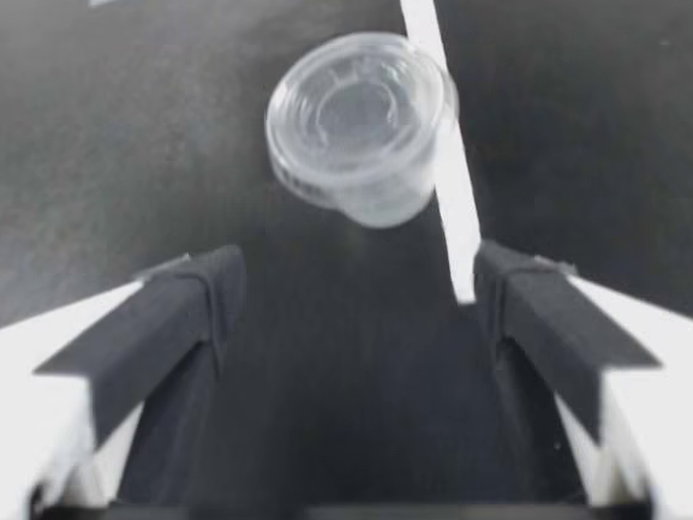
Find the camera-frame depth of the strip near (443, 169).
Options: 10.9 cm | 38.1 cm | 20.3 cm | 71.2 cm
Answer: 20.3 cm
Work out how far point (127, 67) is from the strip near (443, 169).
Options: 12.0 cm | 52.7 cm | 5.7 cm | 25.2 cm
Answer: 12.0 cm
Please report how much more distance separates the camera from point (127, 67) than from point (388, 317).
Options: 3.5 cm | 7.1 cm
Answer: 7.1 cm
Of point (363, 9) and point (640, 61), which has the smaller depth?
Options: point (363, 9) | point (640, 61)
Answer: point (640, 61)
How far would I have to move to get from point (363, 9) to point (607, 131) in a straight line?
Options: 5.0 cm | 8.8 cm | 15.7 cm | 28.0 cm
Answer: 8.8 cm
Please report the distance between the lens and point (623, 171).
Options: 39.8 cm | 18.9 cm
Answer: 18.9 cm
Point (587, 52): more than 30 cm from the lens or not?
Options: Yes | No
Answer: No
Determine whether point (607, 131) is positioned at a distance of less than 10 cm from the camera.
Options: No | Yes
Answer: No
